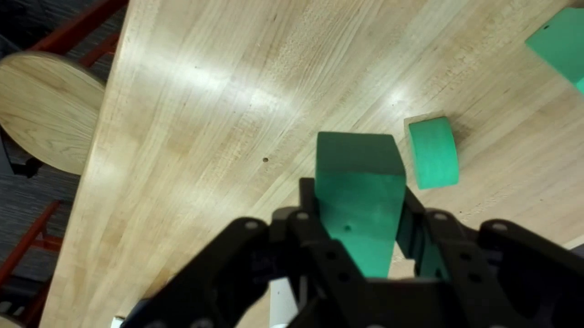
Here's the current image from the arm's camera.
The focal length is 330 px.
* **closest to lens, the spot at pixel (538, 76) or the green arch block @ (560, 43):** green arch block @ (560, 43)
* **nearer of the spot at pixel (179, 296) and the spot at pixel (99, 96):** spot at pixel (179, 296)
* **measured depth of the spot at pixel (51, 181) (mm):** 1928
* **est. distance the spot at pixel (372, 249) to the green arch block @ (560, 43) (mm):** 229
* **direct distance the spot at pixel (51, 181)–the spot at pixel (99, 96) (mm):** 1558
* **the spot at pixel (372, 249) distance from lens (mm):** 156
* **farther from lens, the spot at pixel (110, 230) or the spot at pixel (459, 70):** spot at pixel (110, 230)
